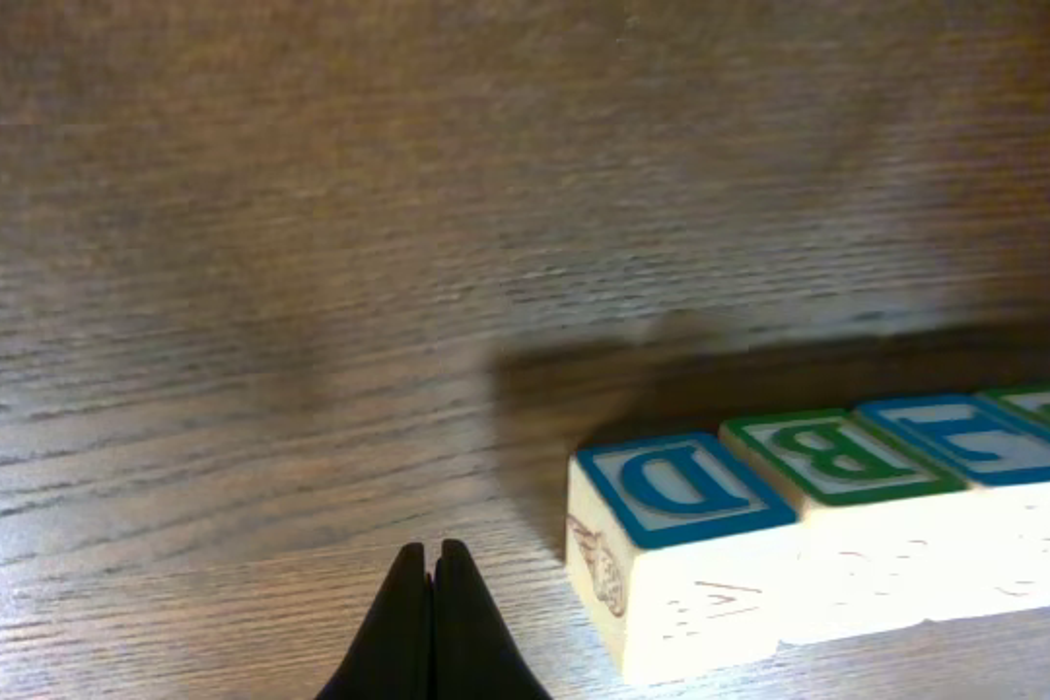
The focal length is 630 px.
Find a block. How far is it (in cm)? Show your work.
Position in the image: (875, 502)
Opposite edges: (828, 411), (894, 628)
Apparent size = sqrt((894 - 828)**2 + (628 - 411)**2) = 227 px
Actual size ~ 4.0 cm
Distance from the camera = focal length * actual size / apparent size = 630 * 4.0 / 227 = 11.1 cm
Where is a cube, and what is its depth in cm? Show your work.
Position in the image: (957, 428)
Opposite edges: (955, 396), (980, 612)
Apparent size = sqrt((980 - 955)**2 + (612 - 396)**2) = 217 px
Actual size ~ 4.2 cm
Distance from the camera = focal length * actual size / apparent size = 630 * 4.2 / 217 = 12.2 cm
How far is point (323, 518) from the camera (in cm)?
12.0
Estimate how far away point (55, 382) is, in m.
0.101
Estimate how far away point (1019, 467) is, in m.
0.108
